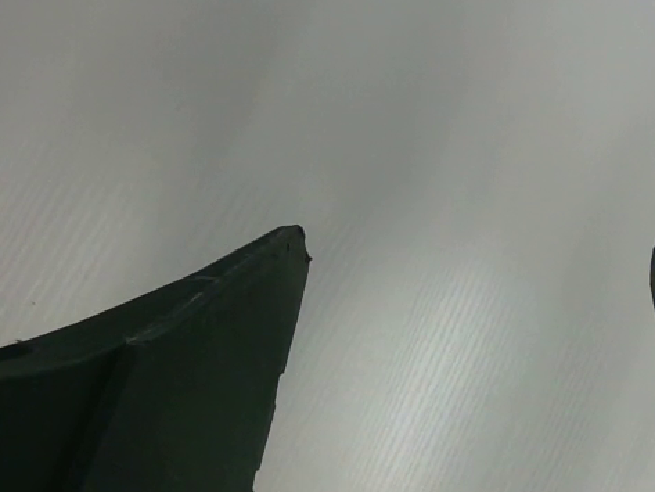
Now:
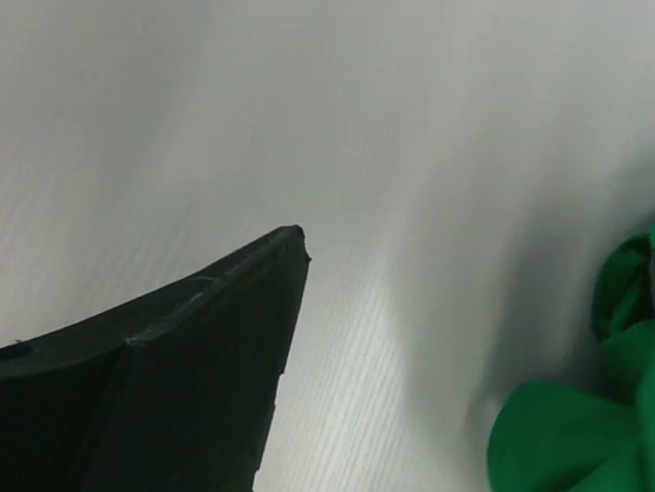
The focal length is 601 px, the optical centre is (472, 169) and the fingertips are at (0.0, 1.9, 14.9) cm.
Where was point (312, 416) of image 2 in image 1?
[380, 419]
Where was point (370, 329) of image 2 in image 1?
[444, 339]
